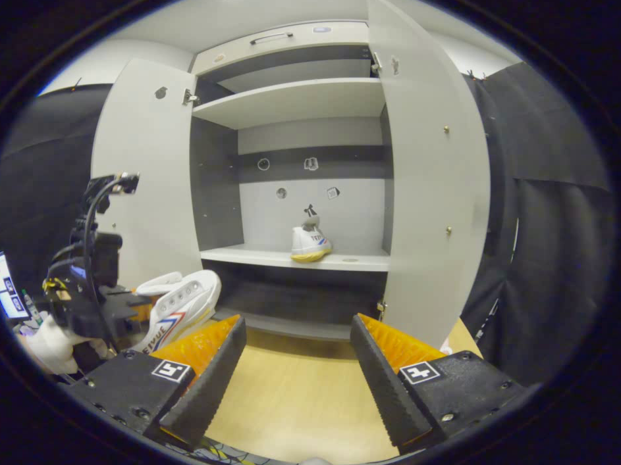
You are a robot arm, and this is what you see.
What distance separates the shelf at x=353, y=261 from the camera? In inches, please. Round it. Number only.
16
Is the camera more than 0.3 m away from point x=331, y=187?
yes
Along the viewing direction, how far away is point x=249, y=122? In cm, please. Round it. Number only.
53
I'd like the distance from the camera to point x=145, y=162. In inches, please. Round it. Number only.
11
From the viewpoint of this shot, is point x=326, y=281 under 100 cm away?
yes
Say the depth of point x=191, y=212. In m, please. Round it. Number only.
0.45
